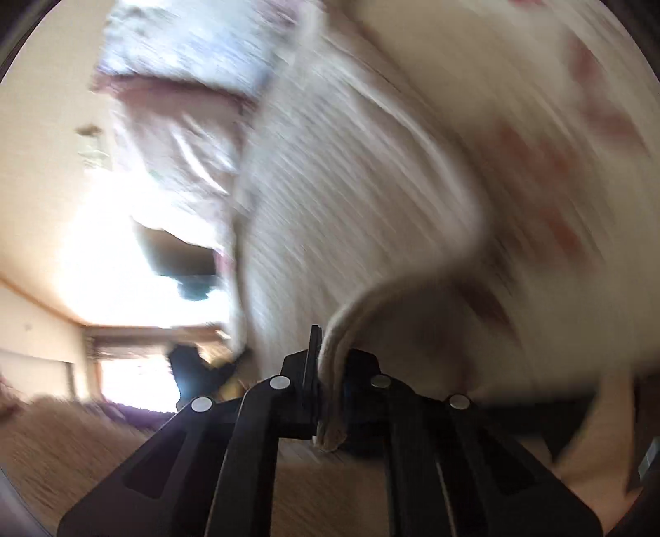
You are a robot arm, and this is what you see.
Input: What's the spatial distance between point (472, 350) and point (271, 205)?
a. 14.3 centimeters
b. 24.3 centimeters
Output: b. 24.3 centimeters
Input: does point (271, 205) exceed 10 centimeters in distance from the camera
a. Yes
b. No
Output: a. Yes
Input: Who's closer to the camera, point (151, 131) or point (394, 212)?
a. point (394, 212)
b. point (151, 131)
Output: a. point (394, 212)
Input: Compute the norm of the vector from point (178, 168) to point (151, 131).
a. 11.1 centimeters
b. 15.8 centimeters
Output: a. 11.1 centimeters
